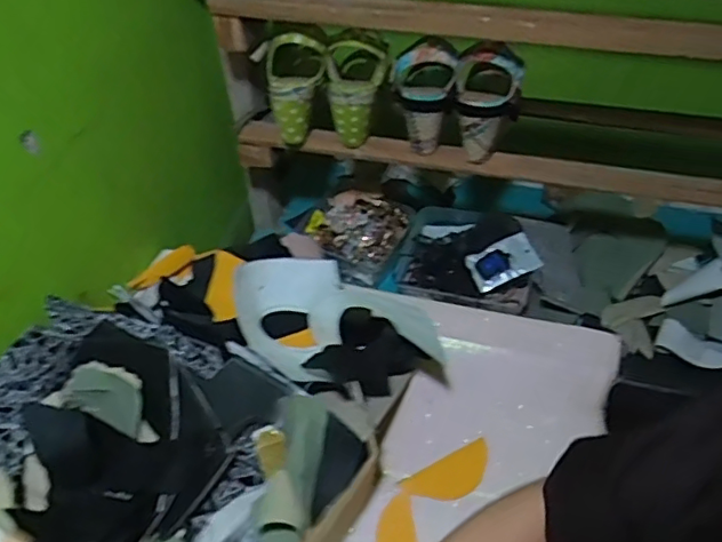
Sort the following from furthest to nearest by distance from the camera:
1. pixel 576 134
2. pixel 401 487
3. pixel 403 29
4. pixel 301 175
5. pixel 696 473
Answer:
pixel 301 175 → pixel 576 134 → pixel 403 29 → pixel 401 487 → pixel 696 473

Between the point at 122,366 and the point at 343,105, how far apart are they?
16.47 inches

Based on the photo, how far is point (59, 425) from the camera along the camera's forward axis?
1.891 ft

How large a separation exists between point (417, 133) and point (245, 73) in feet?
0.855

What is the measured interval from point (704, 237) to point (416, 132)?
0.498 m

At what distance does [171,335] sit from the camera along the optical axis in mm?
646

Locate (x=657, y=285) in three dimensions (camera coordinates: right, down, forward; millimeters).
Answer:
(440, 21, 953)

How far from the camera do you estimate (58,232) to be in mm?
769

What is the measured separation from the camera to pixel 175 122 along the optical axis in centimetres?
95.6

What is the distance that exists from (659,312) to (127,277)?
29.33 inches

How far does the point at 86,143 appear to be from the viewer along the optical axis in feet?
2.588

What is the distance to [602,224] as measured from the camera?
3.283 ft

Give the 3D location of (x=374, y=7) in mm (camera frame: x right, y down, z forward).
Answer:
(15, -298, 728)

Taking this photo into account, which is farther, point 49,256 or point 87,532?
point 49,256

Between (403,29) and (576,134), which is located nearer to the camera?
(403,29)

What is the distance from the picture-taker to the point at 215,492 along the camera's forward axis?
59.8cm

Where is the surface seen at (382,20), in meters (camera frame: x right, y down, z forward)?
(0.024, -0.285, 0.732)

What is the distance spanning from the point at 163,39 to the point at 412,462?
62.0 centimetres

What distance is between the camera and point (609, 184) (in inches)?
31.73

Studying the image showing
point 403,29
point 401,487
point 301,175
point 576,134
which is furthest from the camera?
point 301,175

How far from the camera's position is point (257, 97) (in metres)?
0.932

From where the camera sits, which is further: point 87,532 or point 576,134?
point 576,134

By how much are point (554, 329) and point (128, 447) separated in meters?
0.491
